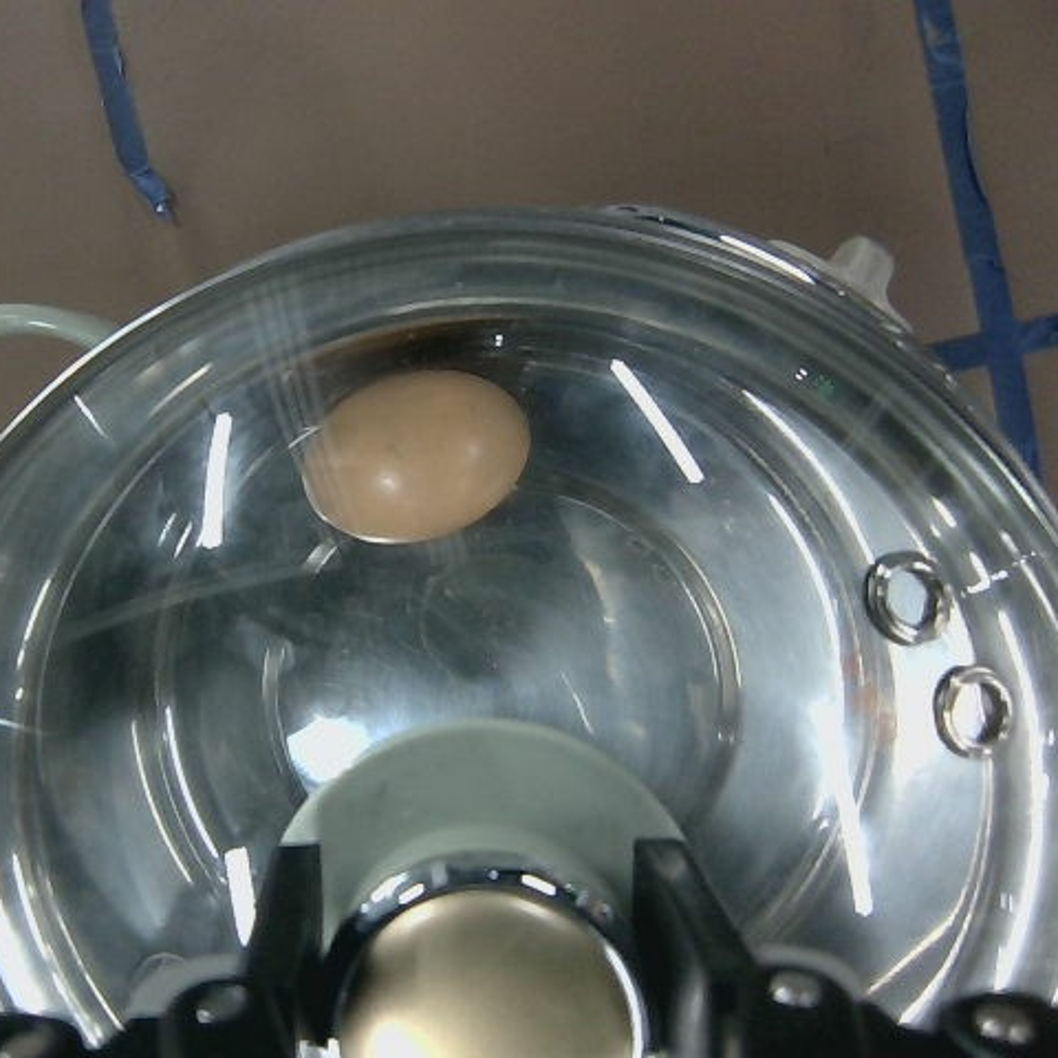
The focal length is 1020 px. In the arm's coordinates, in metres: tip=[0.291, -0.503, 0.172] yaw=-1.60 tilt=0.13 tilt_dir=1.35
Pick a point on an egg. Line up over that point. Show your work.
Egg: at (422, 450)
Spot straight below the gripper: (477, 904)
Error right in the image ≈ -0.018 m
Error up in the image ≈ 0.072 m
Image right, in the arm's axes = (cos(yaw), sin(yaw)) = (cos(-1.60), sin(-1.60)) = (-0.029, -1.000)
Image up, in the arm's axes = (-sin(yaw), cos(yaw)) = (1.000, -0.029)
Move = error right × image right + error up × image up = -0.018 × (-0.029, -1.000) + 0.072 × (1.000, -0.029) = (0.073, 0.016) m
Goal = tip + move = (0.291, -0.503) + (0.073, 0.016) = (0.364, -0.487) m
Length of the move = √(0.073² + 0.016²) = 0.075 m
Lined up already (within 0.02 m)? 0.075 ≥ 0.02, so no
